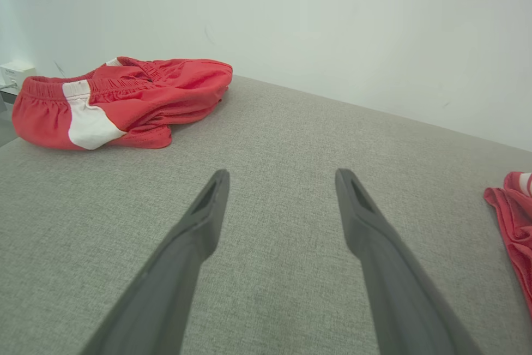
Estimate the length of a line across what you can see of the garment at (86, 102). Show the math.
Actual span ≈ 20.7 cm
Endpoints: (15, 104), (219, 101)
Span in the image = √((219 - 15)² + (104 - 101)²) = 204 px
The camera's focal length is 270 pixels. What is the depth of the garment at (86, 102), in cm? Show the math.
Distance from the camera = focal length · actual span / span in the image = 270 · 20.7 / 204 = 27.4 cm
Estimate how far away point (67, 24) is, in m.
0.676
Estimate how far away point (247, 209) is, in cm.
22.3
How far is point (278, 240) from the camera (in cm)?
20.7
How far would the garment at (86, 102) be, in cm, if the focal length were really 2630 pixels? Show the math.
Distance from the camera = focal length · actual span / span in the image = 2630 · 20.7 / 204 = 266.9 cm
